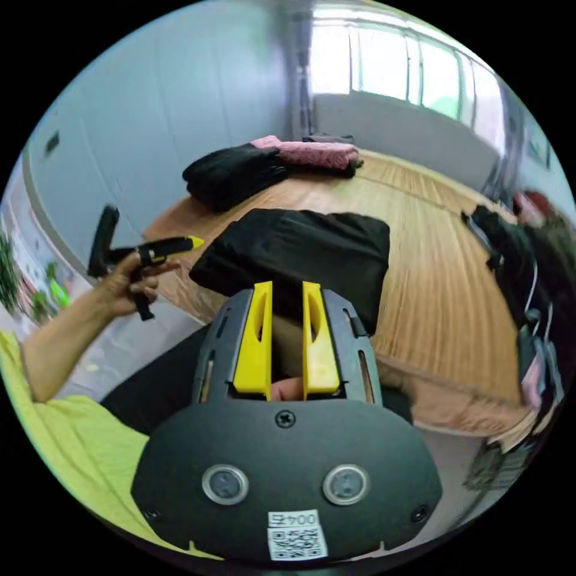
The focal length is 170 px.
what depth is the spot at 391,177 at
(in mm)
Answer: About 648 millimetres.
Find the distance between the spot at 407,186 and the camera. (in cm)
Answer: About 59.1 centimetres.
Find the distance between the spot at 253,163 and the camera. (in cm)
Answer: About 49.3 centimetres.
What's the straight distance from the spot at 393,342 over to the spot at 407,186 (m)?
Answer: About 0.801 metres.
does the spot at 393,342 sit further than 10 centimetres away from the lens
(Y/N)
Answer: Y.
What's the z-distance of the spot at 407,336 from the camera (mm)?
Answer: About 243 millimetres.
